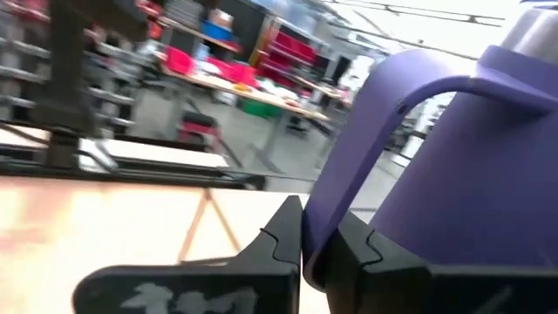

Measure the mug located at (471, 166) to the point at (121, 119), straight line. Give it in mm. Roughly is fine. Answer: 2229 mm
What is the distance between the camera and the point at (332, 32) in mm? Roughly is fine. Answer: 4263 mm
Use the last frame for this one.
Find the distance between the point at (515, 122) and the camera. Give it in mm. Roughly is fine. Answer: 81 mm
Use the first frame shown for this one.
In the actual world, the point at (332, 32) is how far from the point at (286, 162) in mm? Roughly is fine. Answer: 2273 mm
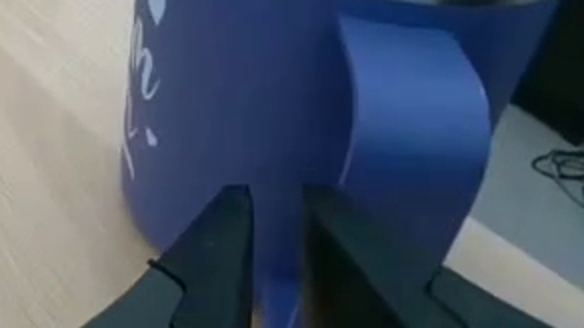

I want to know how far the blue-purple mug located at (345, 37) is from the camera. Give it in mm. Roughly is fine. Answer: 118 mm
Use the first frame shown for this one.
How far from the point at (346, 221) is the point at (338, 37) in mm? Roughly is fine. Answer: 4637 mm
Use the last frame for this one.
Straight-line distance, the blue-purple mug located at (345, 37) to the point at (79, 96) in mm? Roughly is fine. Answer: 134 mm
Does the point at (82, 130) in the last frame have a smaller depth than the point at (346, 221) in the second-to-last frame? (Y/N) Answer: N
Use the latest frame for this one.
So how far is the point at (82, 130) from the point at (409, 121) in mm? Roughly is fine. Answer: 132 mm
